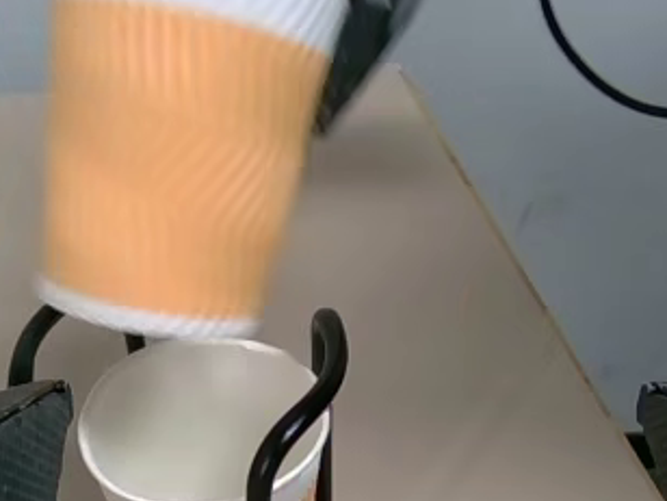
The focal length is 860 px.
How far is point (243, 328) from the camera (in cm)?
21.7
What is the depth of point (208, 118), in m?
0.19
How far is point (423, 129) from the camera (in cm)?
58.3
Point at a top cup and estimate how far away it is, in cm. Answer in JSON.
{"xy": [200, 14], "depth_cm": 18.2}
